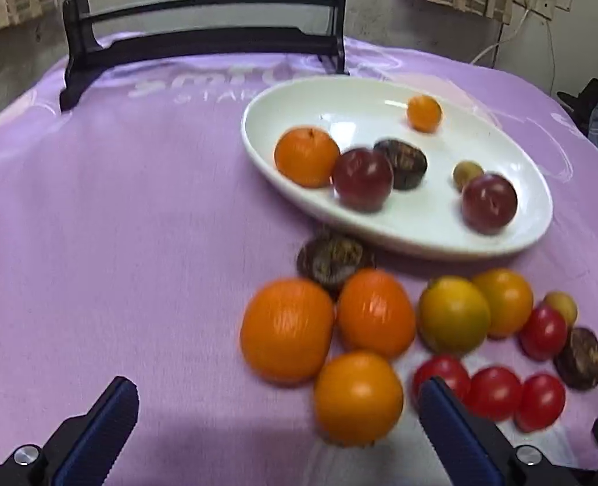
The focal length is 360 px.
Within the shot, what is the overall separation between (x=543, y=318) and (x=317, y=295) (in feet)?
0.442

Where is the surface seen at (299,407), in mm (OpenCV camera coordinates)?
(1, 73, 148)

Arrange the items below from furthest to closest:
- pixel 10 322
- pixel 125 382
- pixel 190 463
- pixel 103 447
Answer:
pixel 10 322 → pixel 190 463 → pixel 125 382 → pixel 103 447

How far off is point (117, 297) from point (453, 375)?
0.576 feet

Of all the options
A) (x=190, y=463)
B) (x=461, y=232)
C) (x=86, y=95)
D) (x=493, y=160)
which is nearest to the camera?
(x=190, y=463)

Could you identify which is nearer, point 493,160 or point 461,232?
point 461,232

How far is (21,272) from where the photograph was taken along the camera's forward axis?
18.1 centimetres

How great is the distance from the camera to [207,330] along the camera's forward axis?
171mm

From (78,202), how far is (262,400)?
197 mm

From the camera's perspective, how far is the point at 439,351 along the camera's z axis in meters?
0.162

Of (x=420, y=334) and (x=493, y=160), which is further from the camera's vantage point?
(x=493, y=160)

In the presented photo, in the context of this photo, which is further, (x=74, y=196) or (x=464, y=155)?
(x=464, y=155)

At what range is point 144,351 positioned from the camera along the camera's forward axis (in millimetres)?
158

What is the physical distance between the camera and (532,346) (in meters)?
0.165

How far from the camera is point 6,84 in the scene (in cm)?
84.4

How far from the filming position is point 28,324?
0.157 meters

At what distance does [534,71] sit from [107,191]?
1372mm

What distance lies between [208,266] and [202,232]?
0.028 meters

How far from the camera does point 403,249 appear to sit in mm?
190

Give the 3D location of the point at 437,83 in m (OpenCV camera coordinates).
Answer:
(0.188, -0.219, 0.425)

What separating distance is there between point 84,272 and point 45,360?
0.197ft

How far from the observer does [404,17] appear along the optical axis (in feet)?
2.980

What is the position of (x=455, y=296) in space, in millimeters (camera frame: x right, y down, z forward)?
(75, 24, 158)
